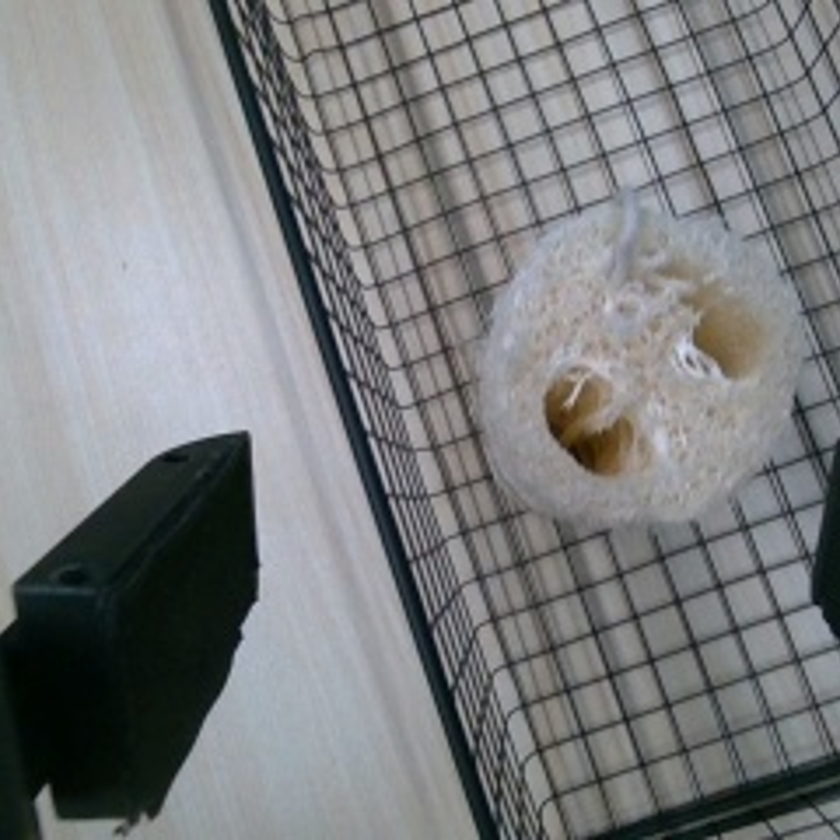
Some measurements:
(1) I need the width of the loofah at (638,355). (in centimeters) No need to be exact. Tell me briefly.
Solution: About 6 centimeters, judging by the image.
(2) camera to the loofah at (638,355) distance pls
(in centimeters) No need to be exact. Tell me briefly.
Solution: About 15 centimeters from the camera.
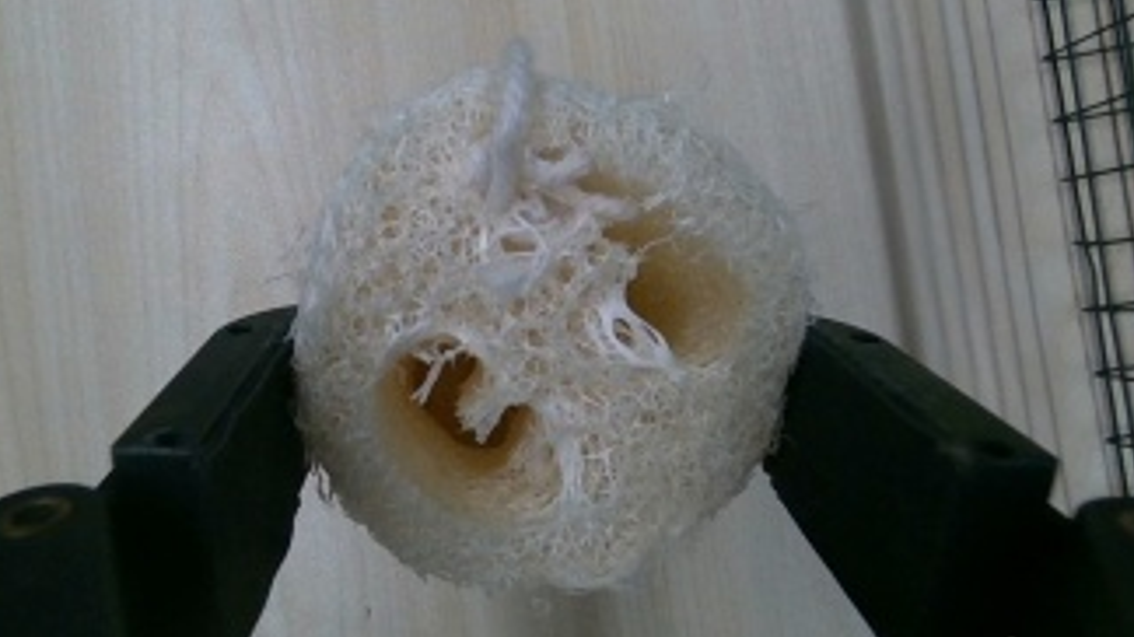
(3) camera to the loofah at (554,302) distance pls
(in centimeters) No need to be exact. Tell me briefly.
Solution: About 8 centimeters from the camera.
